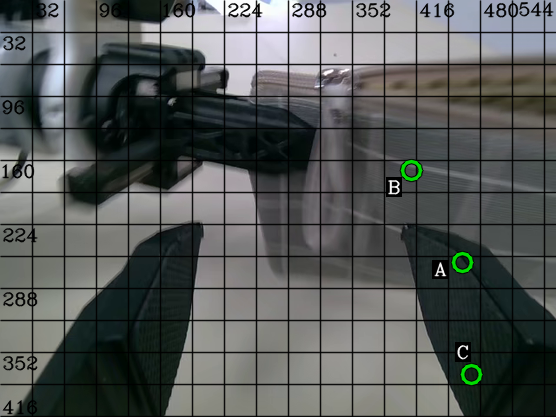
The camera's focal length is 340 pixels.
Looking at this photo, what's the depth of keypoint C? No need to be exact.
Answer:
roughly 7cm
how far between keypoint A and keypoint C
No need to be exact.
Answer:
roughly 2cm
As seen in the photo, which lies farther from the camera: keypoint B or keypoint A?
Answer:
keypoint B
